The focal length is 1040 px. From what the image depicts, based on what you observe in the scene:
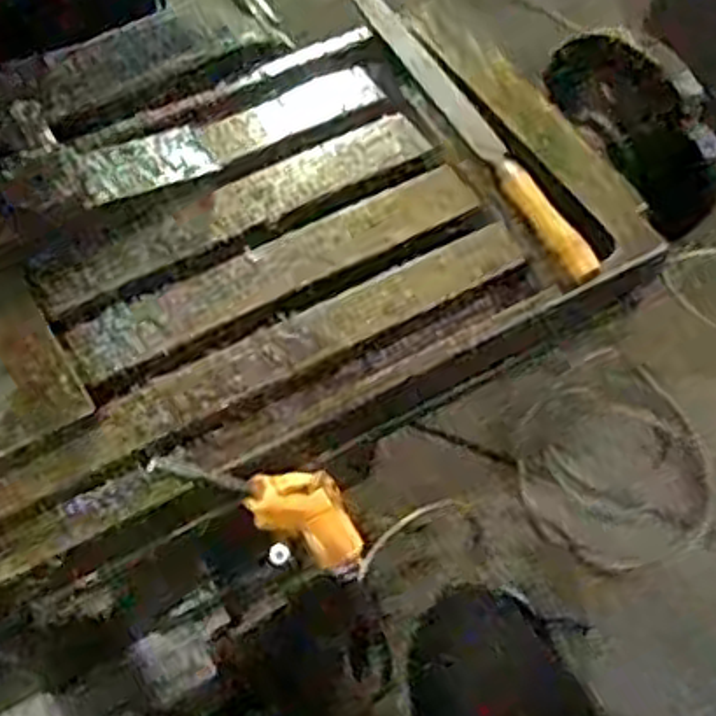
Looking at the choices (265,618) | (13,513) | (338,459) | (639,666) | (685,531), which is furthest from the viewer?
(685,531)

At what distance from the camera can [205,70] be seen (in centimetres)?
63.7

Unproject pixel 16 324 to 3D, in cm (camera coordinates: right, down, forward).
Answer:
(-17.6, -1.7, 52.0)

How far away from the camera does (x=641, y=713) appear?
54.73 inches

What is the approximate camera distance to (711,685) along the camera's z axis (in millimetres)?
1405

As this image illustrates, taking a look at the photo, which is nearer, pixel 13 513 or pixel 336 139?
pixel 13 513

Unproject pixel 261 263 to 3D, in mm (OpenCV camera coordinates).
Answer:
(-54, -53, 580)

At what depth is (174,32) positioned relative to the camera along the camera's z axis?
2.067 feet

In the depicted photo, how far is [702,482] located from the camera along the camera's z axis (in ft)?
5.153

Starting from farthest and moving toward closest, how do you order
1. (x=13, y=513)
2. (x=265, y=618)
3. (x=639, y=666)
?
(x=639, y=666)
(x=265, y=618)
(x=13, y=513)

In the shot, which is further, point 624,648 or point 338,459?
point 624,648

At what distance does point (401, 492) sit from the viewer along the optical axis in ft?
4.780

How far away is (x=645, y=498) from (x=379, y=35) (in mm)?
1028

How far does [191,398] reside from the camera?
527mm

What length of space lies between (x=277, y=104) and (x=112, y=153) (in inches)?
5.32

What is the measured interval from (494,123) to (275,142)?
0.444 feet

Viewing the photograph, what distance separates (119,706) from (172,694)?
0.113 ft

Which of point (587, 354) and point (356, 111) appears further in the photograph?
point (587, 354)

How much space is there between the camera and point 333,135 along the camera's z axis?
24.92 inches

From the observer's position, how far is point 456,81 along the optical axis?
66.3 centimetres

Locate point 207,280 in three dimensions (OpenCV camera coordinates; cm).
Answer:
(-8.4, -4.3, 56.9)

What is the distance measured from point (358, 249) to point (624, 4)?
2032 mm

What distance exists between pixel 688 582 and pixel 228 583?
3.171 ft
